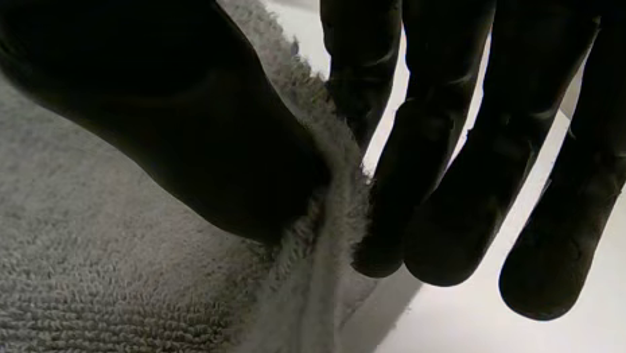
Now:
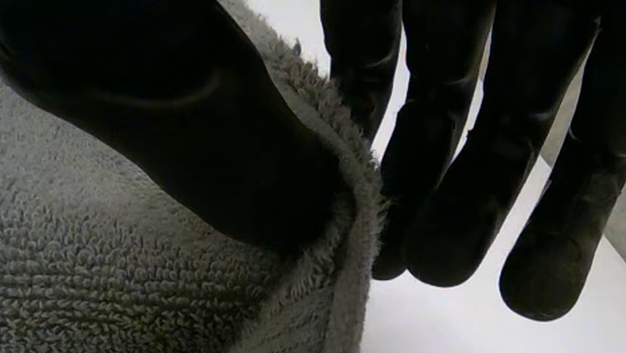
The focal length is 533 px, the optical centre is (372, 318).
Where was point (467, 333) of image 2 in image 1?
out of view
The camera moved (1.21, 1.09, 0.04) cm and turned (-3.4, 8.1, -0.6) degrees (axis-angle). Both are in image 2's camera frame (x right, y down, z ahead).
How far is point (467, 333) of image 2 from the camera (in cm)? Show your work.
Same point in image 1: out of view, so can't triangulate
Estimated depth ≈ 33.3 cm
